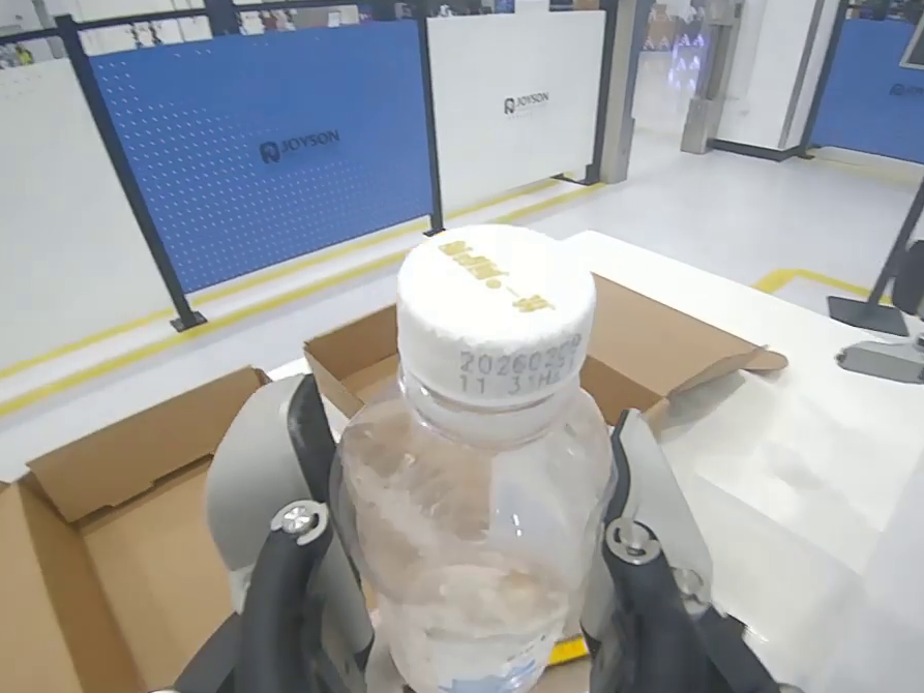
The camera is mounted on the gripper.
Could you tell me the width of the white cap at pixel (x=495, y=307), in cm? Return JSON. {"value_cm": 3.1}
Give the depth of the white cap at pixel (x=495, y=307) relative to the camera. Use cm. Return JSON. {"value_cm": 7.8}
